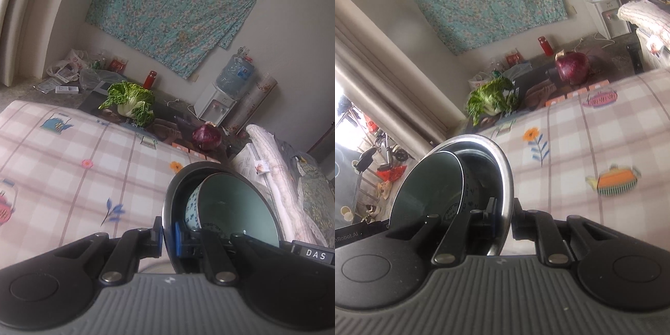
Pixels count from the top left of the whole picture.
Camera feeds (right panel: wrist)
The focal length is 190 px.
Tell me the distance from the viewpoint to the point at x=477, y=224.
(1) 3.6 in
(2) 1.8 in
1
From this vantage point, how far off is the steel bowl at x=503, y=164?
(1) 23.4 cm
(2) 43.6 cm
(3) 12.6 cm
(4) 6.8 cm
3
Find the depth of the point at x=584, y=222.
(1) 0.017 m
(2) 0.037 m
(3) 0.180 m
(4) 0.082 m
4
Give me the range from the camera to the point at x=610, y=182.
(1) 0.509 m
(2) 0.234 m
2
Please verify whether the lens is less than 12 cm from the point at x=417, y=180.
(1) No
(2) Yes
1
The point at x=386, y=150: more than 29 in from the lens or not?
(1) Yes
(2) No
1
